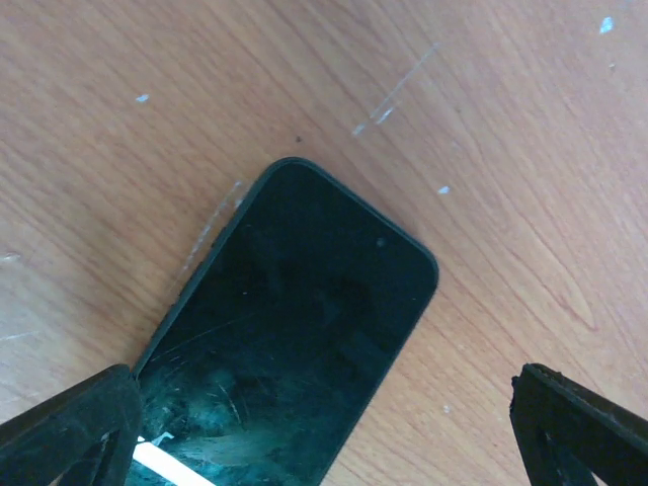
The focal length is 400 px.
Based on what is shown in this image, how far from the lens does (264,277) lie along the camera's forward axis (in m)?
0.12

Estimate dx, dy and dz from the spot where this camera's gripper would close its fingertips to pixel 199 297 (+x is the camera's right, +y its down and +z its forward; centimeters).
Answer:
(-3.5, -2.0, 1.5)

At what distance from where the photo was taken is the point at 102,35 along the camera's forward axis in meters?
0.10

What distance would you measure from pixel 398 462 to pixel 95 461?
4.33 inches

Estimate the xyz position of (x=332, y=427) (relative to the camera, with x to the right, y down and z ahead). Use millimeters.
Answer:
(4, 60, 128)

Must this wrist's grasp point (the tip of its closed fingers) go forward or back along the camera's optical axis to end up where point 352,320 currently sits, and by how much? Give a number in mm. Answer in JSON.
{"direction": "forward", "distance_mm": 30}

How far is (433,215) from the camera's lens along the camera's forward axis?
0.14 meters

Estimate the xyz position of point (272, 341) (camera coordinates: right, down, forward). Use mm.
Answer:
(-14, 29, 118)

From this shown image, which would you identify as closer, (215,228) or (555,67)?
(215,228)

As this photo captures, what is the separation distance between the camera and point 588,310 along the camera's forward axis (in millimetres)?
179

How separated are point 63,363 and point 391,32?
0.468 ft

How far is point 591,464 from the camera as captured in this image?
0.07 m

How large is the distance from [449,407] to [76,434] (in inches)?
5.16

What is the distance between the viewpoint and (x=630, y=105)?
0.575 ft

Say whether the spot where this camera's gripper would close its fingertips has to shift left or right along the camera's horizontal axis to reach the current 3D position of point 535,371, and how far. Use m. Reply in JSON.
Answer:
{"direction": "right", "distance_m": 0.045}

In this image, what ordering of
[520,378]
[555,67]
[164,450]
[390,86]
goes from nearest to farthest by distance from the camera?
[520,378]
[164,450]
[390,86]
[555,67]

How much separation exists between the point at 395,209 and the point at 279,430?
8.2 centimetres

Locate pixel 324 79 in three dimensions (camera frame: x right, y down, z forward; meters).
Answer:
(0.001, -0.052, 0.126)

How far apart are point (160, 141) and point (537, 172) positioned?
0.466 feet

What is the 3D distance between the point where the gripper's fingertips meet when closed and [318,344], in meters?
0.03

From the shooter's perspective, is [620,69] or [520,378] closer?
[520,378]

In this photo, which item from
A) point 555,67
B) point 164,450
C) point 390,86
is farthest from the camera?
point 555,67

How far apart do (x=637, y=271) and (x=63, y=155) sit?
23.9 cm

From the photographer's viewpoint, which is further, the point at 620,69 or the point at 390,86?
the point at 620,69

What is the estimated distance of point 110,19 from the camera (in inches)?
4.11

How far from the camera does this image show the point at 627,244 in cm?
18.4

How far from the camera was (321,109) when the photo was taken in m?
0.13
